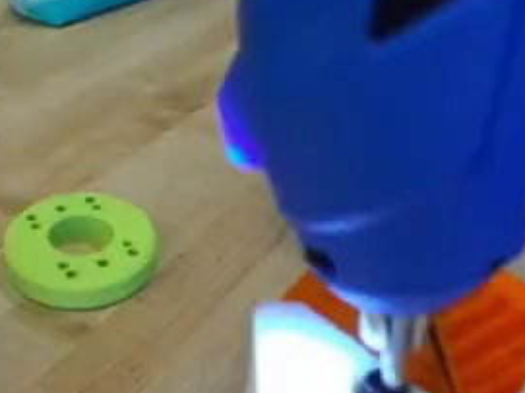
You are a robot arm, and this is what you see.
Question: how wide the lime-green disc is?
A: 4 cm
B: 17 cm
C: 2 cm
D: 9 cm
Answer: D: 9 cm

